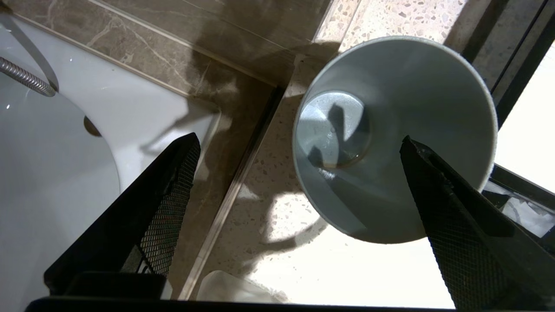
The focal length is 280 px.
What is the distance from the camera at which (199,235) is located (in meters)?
0.497

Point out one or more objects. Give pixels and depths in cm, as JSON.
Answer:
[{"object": "crinkly packet", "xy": [522, 212], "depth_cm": 19.8}, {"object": "grey cup", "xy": [392, 138], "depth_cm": 18.5}]

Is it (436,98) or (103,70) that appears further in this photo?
(103,70)

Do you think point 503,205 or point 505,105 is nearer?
point 505,105

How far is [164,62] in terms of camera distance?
459mm

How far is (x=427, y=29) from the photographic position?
202 mm

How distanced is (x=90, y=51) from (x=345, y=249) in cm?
48.2

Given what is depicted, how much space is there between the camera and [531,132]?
0.150m

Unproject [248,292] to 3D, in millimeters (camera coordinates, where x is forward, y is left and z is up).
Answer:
(223, 23, -107)

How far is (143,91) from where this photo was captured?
17.14 inches

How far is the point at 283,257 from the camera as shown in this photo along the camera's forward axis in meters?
0.228

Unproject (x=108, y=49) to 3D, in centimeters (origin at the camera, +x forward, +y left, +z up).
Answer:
(45.5, 27.8, 18.1)

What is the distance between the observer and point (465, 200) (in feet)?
0.295

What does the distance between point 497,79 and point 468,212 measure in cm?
11.5

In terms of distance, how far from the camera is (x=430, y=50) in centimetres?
10.6

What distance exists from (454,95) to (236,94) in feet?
1.262

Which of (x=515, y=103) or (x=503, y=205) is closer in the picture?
(x=515, y=103)

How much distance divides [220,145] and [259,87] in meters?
0.118
